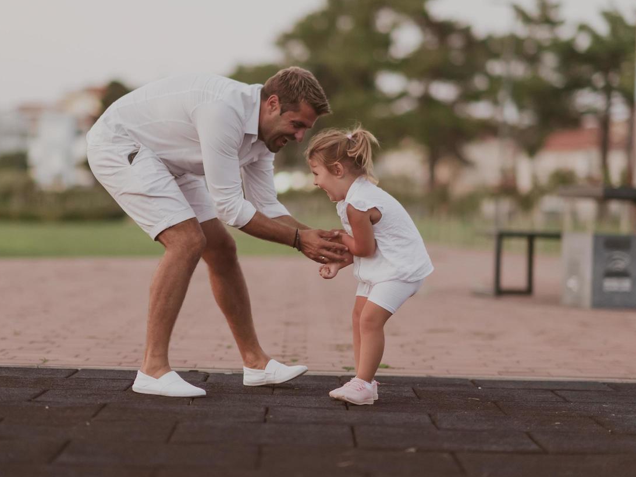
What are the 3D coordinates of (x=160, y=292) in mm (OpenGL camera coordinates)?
(-691, -239, -4173)

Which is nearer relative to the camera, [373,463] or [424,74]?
[373,463]

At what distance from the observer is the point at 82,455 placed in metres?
3.06

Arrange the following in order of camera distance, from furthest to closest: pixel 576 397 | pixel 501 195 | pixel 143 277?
pixel 501 195
pixel 143 277
pixel 576 397

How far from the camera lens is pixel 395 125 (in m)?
46.4

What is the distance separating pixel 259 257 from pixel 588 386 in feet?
49.7

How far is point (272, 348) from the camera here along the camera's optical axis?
20.6 ft

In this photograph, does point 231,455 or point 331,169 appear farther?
point 331,169

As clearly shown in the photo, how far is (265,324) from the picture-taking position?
25.5 ft

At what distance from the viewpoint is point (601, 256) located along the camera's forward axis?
9795 millimetres

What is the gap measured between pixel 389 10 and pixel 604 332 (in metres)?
42.9

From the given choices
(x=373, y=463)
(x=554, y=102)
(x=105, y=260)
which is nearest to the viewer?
(x=373, y=463)

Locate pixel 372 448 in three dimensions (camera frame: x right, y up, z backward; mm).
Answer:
(186, -722, -3298)

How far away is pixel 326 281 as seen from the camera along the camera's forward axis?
43.2 ft

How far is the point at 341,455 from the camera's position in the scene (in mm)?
3171

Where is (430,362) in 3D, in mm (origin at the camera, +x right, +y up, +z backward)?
(674, -742, -5746)

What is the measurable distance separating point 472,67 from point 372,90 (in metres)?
5.51

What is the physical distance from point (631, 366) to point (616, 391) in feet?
3.67

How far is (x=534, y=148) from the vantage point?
4680cm

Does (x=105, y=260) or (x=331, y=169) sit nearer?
(x=331, y=169)

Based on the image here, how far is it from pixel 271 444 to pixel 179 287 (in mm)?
1116

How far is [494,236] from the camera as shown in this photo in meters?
11.0

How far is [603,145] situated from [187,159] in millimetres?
42437
